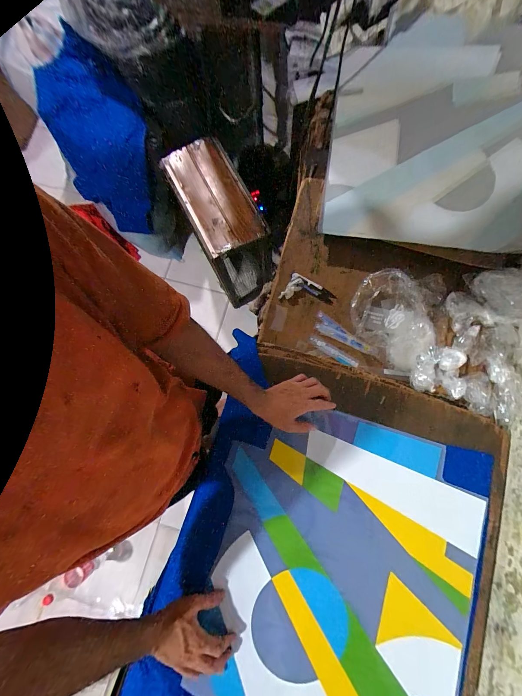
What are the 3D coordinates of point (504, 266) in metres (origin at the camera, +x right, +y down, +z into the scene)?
(0.552, -0.185, 0.564)

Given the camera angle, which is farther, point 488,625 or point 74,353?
point 488,625

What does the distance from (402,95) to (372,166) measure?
160mm

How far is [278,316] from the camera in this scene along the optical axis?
0.647m

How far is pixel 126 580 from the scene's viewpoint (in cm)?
122.5

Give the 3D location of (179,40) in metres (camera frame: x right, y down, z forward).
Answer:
(-0.298, -1.153, 0.959)

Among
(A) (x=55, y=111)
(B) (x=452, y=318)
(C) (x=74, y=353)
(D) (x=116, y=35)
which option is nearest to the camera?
(C) (x=74, y=353)

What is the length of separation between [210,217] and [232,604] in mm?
1070

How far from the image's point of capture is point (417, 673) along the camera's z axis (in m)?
0.502

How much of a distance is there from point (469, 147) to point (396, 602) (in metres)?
1.029

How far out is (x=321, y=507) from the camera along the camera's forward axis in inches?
21.75

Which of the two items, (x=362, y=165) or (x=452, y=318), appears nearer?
(x=452, y=318)

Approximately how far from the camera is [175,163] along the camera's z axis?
972 mm

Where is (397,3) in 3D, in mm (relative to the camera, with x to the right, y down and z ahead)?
(347, -865, 619)

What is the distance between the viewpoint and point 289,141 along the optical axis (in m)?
1.561

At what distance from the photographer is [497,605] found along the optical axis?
0.512 m

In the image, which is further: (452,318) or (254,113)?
(254,113)

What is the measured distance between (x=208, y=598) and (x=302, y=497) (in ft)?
0.814

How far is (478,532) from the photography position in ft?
1.722

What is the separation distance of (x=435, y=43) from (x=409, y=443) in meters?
0.957

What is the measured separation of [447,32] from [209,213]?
0.784 m

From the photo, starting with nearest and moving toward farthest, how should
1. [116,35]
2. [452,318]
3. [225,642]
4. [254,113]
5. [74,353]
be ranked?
[74,353] < [225,642] < [452,318] < [116,35] < [254,113]

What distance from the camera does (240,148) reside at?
1.681 m
